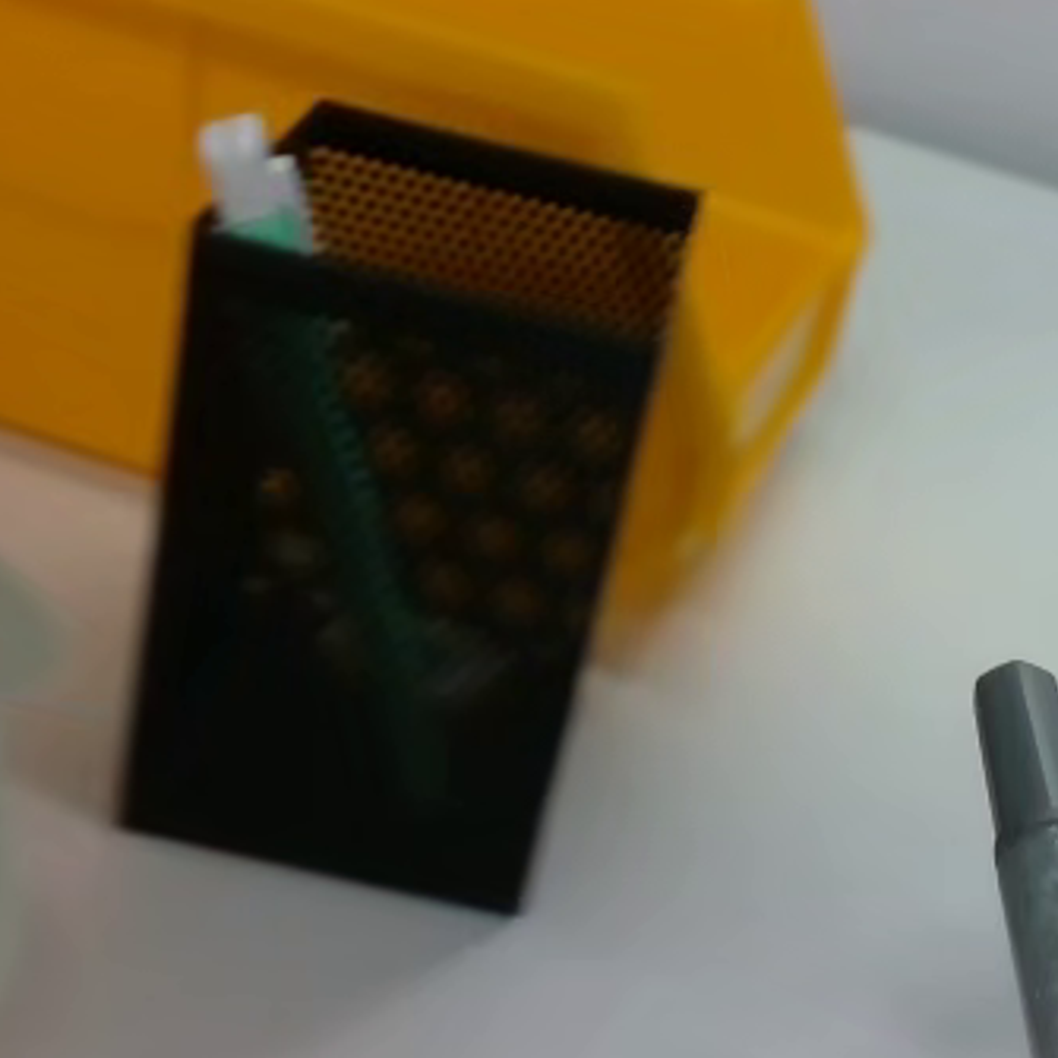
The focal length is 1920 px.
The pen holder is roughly 3 inches across.
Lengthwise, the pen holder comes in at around 5 inches.
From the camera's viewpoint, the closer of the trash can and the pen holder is the pen holder.
